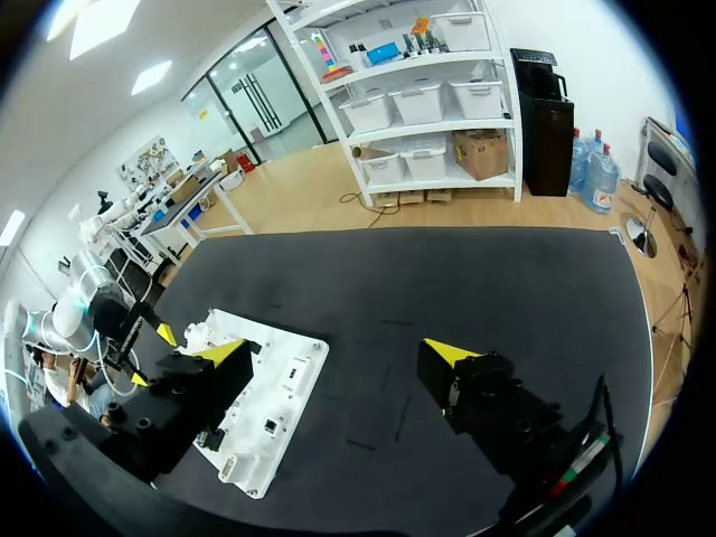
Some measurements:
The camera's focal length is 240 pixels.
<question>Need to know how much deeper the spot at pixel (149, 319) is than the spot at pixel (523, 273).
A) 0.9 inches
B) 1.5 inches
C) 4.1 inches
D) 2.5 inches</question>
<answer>B)</answer>
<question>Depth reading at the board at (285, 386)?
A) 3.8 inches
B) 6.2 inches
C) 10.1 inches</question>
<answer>C)</answer>
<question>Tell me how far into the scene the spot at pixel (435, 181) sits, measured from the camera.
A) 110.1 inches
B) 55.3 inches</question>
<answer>B)</answer>
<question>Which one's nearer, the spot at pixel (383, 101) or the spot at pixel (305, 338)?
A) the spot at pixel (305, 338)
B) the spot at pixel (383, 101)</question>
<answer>A)</answer>
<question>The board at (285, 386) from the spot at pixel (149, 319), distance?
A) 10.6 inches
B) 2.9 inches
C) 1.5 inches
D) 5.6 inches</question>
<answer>A)</answer>
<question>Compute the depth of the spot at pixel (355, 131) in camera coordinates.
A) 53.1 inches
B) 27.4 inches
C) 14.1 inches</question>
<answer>A)</answer>
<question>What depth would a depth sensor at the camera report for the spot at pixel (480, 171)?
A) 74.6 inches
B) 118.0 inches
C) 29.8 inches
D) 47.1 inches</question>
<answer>D)</answer>
